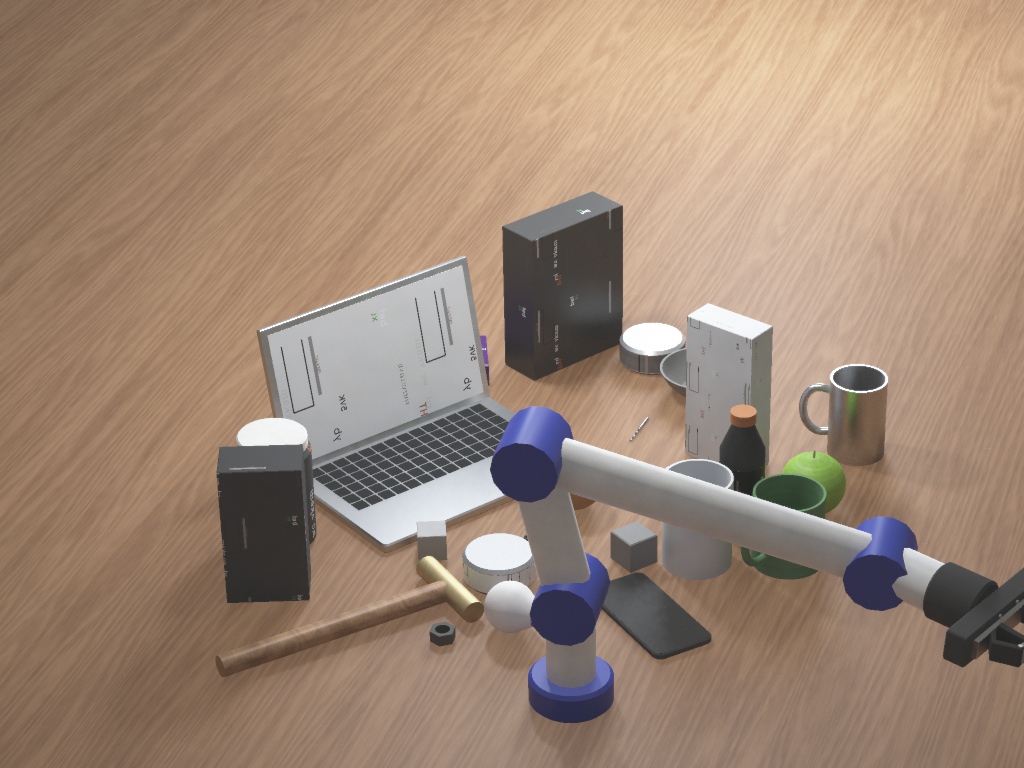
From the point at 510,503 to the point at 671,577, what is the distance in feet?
0.812

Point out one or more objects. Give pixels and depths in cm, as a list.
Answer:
- hammer (359, 619): 308.1 cm

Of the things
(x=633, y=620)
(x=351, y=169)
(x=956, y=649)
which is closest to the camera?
(x=956, y=649)

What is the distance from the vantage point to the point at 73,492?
3.366m

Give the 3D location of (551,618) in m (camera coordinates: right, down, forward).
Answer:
(0.041, 0.243, 2.885)

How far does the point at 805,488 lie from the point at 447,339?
52.9 cm

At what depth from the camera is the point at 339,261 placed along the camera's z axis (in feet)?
12.766

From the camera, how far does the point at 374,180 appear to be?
4.120 metres

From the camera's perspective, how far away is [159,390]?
358.1 centimetres

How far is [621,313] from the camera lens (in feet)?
11.958

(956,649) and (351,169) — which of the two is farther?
(351,169)

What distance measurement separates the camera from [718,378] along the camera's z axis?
3331mm

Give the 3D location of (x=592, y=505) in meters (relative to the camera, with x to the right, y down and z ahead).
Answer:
(0.096, 0.145, 3.318)

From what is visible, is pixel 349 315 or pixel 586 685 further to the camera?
pixel 349 315

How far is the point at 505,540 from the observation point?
3.190 metres

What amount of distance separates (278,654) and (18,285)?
1009 mm

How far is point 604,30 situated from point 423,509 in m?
1.528

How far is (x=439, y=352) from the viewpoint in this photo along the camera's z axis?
11.377 feet
